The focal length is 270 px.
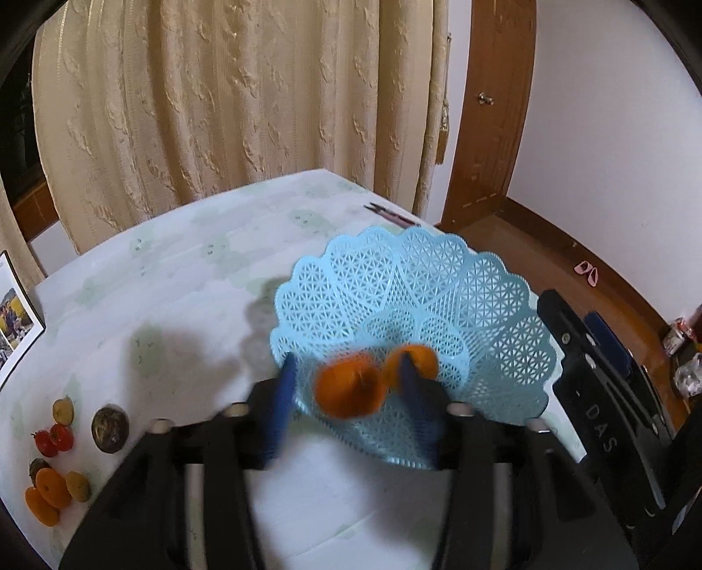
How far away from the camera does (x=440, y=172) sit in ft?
4.120

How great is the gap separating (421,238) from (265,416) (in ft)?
0.748

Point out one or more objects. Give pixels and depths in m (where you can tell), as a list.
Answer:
- smaller orange [417, 360]
- small yellowish fruit [62, 410]
- table [176, 272]: 0.288 m
- big orange [349, 391]
- blue basket [395, 280]: 0.264 m
- dark round fruit [110, 428]

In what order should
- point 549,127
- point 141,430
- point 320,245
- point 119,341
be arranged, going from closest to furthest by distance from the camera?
point 141,430 < point 119,341 < point 320,245 < point 549,127

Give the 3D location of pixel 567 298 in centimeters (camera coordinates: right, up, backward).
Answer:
(147.6, -6.2, -137.4)

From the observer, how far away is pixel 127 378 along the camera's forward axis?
0.182 metres

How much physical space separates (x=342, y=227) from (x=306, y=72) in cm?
53.7

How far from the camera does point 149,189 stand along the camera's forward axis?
50.2cm

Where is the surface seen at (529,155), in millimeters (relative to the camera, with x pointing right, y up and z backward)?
(1487, 1101, -1644)

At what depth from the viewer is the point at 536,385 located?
0.147 meters

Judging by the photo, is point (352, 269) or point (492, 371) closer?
point (492, 371)

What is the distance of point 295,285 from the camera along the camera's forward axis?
0.207 meters

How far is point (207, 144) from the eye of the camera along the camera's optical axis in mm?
549

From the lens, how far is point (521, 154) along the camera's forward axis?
170.7 cm

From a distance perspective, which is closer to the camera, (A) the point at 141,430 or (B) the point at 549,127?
(A) the point at 141,430

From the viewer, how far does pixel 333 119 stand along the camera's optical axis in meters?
0.645

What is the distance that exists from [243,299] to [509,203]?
244.4cm

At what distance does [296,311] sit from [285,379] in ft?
0.365
